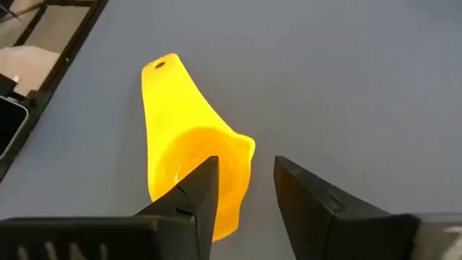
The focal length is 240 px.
Looking down the gripper's axis, the fingertips are behind the yellow measuring cup by 1.5 centimeters.
Taken left-right from the claw, the yellow measuring cup is located 3.1 centimeters left.
